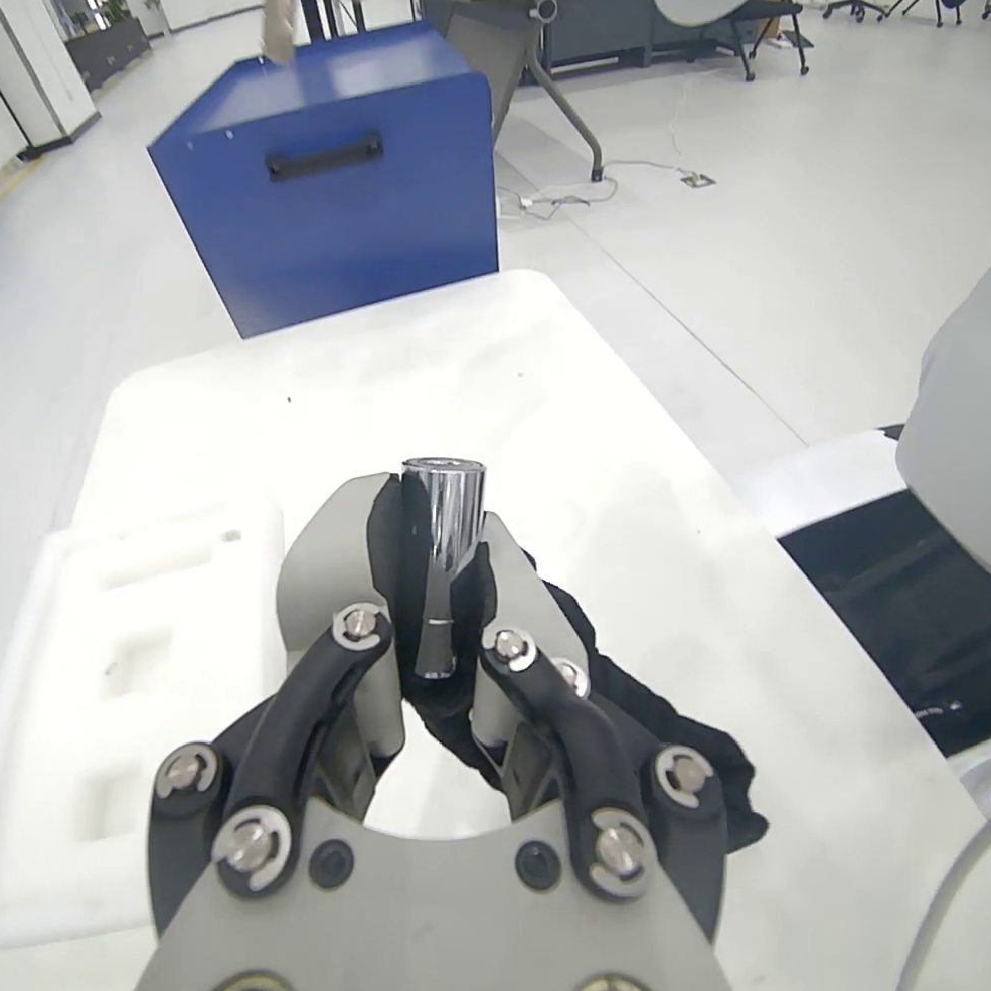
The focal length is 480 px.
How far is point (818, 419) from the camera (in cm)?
122.4
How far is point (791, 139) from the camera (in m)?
2.297
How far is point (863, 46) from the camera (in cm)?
332.3
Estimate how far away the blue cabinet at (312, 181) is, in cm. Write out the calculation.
Actual size: about 40.1 cm
Edges: (180, 217), (491, 134)
Apparent size = sqrt((491 - 180)^2 + (217 - 134)^2) = 322 px
Distance from the camera = focal length * actual size / apparent size = 480 * 40.1 / 322 = 59.8 cm
